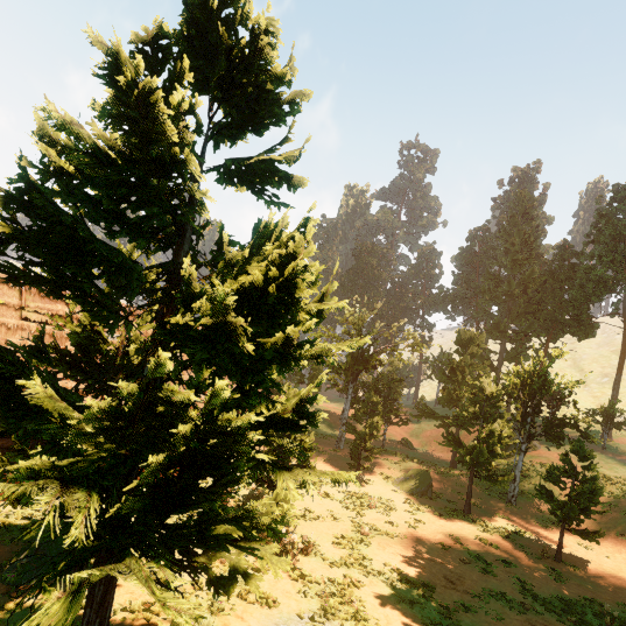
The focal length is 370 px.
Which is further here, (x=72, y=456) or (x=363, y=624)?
(x=363, y=624)

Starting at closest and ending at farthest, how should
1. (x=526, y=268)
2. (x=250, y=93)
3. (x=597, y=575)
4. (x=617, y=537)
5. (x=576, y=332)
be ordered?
(x=250, y=93), (x=597, y=575), (x=617, y=537), (x=576, y=332), (x=526, y=268)

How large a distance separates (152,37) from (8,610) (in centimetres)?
1145

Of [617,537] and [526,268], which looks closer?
[617,537]

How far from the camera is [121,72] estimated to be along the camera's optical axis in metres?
4.47

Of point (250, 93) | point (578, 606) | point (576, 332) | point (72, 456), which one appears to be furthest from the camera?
point (576, 332)

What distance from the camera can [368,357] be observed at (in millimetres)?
34354

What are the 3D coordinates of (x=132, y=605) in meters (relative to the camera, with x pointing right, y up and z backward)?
(-4.24, -6.88, -8.30)

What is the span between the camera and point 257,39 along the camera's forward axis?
5101 millimetres

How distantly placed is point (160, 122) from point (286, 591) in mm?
13084

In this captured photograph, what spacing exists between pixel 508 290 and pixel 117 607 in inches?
2115

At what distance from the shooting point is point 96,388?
32.4 ft

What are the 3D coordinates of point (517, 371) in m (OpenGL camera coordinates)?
(14.11, -4.13, -25.65)

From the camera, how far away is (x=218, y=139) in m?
6.69

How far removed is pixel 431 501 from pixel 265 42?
26847 millimetres

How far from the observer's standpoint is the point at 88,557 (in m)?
3.11

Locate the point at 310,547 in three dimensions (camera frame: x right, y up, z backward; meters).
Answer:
(-0.09, -9.20, -14.01)

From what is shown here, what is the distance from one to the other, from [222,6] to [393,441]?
41807 millimetres

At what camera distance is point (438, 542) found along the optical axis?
1773 centimetres

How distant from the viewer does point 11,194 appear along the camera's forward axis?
4.61 meters

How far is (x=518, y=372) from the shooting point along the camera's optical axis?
84.9ft

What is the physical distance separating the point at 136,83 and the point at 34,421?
434cm

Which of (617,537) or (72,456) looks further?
(617,537)
